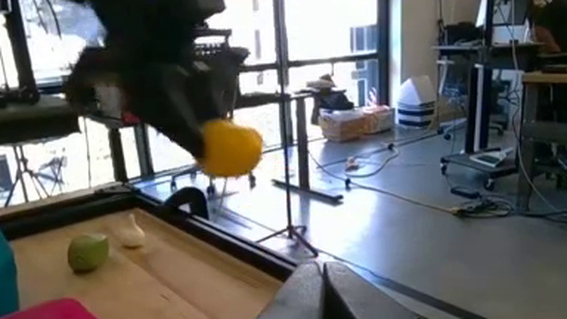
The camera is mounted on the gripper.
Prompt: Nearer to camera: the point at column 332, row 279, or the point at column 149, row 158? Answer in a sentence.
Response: Of the point at column 332, row 279 and the point at column 149, row 158, the lower depth value goes to the point at column 332, row 279.

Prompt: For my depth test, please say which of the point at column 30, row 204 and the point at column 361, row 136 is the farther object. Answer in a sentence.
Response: Depth comparison of the point at column 30, row 204 and the point at column 361, row 136: the farther is the point at column 361, row 136.

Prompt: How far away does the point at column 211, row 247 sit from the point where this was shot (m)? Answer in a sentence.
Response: Along the camera's viewing axis, the point at column 211, row 247 is 0.6 metres out.

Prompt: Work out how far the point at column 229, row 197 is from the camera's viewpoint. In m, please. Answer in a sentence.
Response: The camera depth at the point at column 229, row 197 is 3.6 metres.

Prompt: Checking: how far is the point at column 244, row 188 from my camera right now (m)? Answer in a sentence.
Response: In camera coordinates, the point at column 244, row 188 has a depth of 3.7 metres.

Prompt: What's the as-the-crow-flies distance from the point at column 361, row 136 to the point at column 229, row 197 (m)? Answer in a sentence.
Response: The segment joining the point at column 361, row 136 and the point at column 229, row 197 has a length of 1.8 metres.

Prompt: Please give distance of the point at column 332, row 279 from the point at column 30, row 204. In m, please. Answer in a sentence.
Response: distance from the point at column 332, row 279 to the point at column 30, row 204 is roughly 0.8 metres

